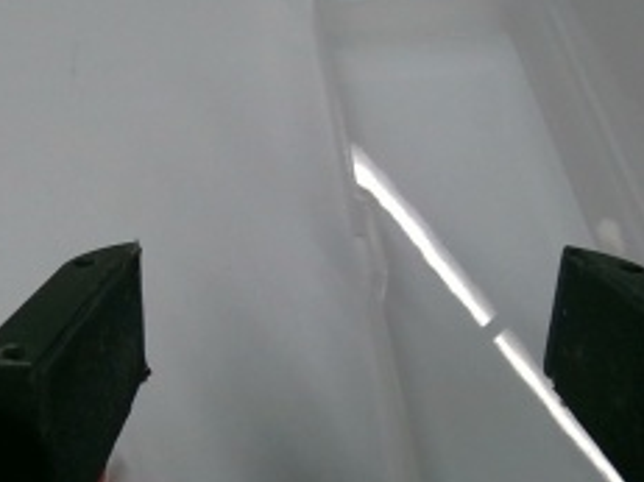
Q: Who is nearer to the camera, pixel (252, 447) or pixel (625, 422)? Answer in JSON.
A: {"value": "pixel (625, 422)"}
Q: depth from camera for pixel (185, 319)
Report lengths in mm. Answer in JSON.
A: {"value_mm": 161}
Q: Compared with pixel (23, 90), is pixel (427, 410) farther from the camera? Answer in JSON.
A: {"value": false}
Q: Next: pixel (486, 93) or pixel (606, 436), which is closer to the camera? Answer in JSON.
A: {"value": "pixel (606, 436)"}
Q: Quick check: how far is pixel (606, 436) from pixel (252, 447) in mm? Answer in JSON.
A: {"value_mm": 84}
